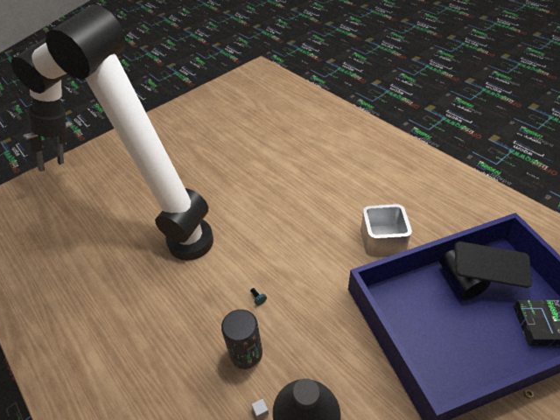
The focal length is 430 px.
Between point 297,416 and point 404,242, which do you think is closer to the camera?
point 297,416

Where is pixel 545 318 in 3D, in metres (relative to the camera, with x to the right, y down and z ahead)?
(0.507, 0.209, 0.852)

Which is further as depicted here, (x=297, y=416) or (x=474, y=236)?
(x=474, y=236)

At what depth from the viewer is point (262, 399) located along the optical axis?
777 mm

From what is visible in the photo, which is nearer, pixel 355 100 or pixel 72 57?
pixel 72 57

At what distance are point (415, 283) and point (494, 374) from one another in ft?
0.723

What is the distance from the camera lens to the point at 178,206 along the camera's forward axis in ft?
3.028

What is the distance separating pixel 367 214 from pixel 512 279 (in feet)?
1.026

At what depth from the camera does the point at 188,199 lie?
0.944m

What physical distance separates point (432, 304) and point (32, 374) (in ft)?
2.713

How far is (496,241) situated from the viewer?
1.014 metres

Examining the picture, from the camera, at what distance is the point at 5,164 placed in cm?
224.1

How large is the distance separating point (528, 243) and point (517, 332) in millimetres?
201

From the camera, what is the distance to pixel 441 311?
2.954 feet

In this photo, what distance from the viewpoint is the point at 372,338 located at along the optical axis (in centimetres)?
87.1

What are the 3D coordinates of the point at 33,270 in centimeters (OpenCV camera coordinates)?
(-59.5, 14.7, 101.7)

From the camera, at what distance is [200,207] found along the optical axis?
966mm

